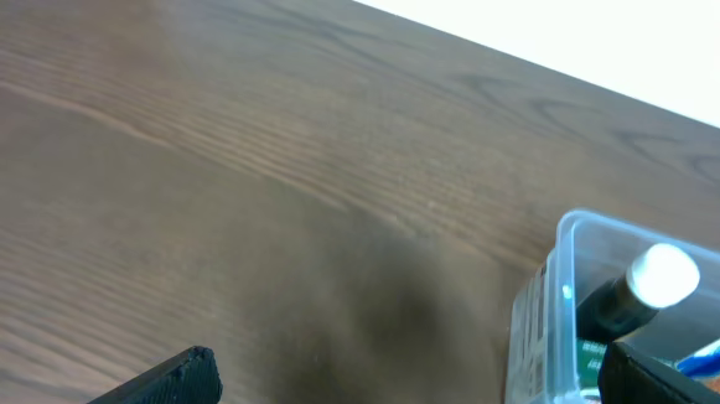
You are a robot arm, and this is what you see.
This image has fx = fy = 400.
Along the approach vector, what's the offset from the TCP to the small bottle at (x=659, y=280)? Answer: Roughly 4.4 in.
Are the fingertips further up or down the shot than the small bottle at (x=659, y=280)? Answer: Down.
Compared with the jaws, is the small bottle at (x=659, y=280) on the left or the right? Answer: Right.
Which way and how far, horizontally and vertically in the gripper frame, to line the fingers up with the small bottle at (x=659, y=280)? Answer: 5.6 in right; 2.0 in down.
